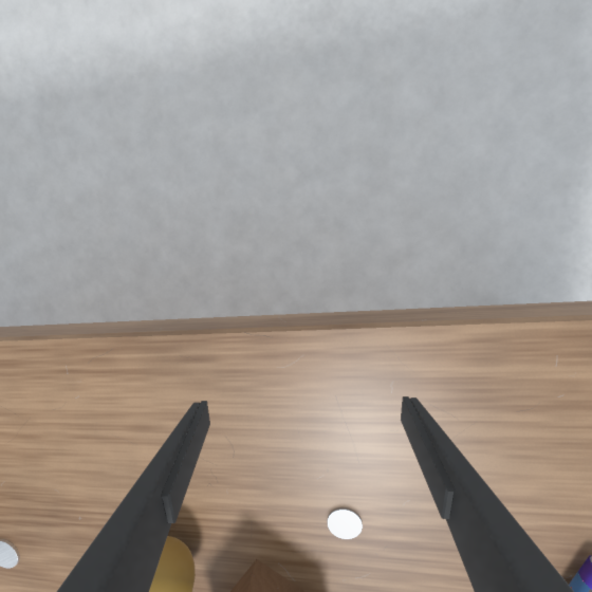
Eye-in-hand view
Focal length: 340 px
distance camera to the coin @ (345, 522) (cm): 19
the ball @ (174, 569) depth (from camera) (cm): 19
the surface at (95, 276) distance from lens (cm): 116
